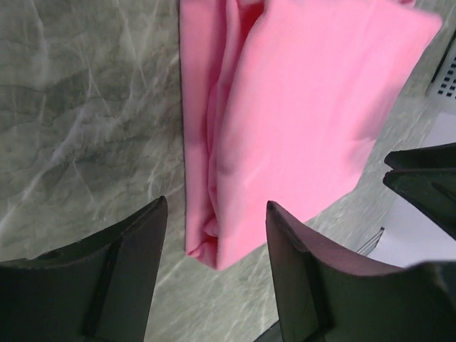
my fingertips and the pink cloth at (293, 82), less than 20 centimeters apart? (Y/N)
Y

